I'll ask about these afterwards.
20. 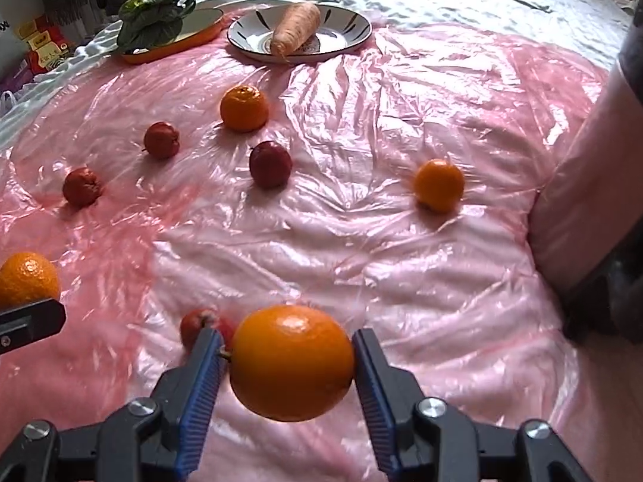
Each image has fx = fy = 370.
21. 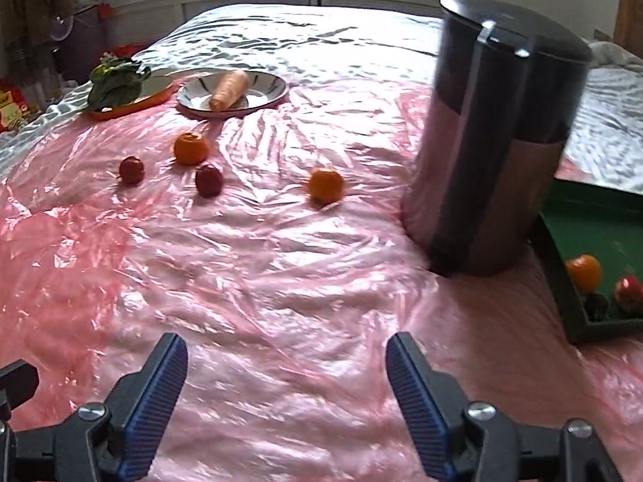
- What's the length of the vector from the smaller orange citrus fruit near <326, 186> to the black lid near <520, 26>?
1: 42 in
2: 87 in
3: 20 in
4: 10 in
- 4: 10 in
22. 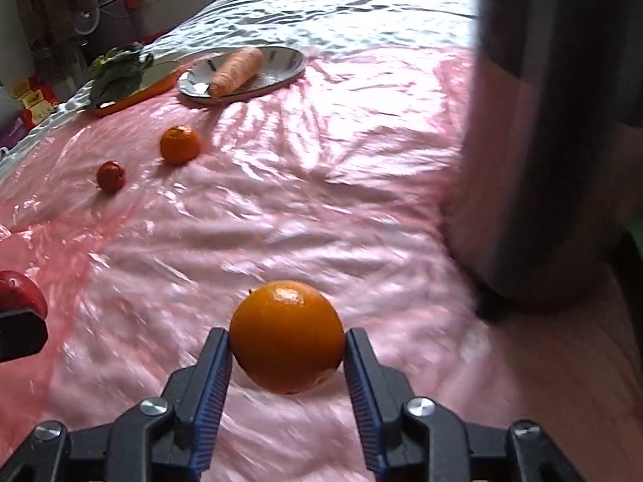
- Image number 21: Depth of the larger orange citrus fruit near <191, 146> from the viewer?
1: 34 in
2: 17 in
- 2: 17 in
